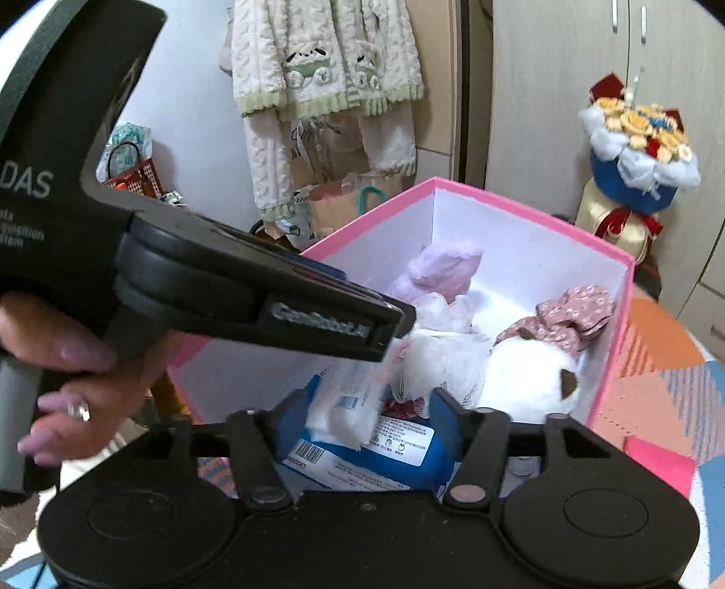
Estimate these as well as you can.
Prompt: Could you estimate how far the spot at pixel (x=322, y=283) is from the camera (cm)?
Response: About 9.0 centimetres.

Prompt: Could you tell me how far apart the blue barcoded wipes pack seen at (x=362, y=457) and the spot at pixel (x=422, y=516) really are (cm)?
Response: Around 16.4 centimetres.

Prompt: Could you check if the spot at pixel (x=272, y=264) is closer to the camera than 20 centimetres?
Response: Yes

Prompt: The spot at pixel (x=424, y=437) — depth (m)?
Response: About 0.211 metres from the camera.

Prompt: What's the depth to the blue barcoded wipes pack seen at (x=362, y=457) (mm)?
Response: The camera is 206 millimetres from the blue barcoded wipes pack seen at (x=362, y=457).

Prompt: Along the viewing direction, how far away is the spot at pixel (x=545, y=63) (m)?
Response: Its depth is about 0.551 metres.

